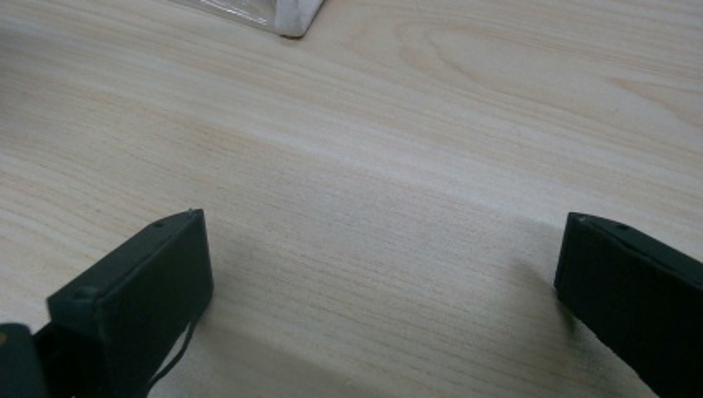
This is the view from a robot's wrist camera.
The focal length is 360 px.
I'm trying to figure out how much farther back the surface at column 624, row 53 is than the surface at column 576, row 184. Any idea? Round it.
approximately 1 in

What is the distance between the camera and the pouch at column 290, row 19? Round it.
approximately 6 in

How far back from the lens is the surface at column 441, row 334? Round it.
approximately 4 in

Would you say the surface at column 385, row 48 is behind the surface at column 131, row 319, depth-wise, from the camera's view?
yes

The surface at column 392, row 183 is less than 2.5 in from camera, true?
no

